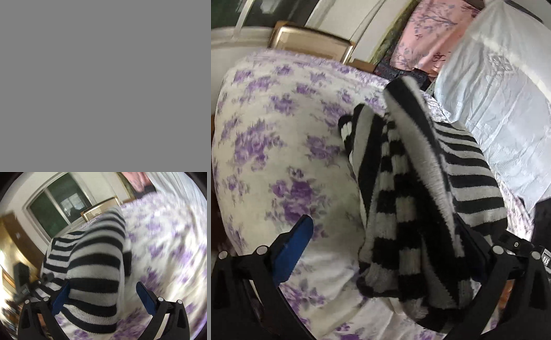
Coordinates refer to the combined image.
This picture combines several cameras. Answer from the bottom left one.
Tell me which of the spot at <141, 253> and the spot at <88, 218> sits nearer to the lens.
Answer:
It's the spot at <141, 253>.
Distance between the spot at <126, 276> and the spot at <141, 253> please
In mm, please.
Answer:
About 71 millimeters.
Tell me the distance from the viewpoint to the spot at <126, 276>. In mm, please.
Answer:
The depth is 164 millimeters.
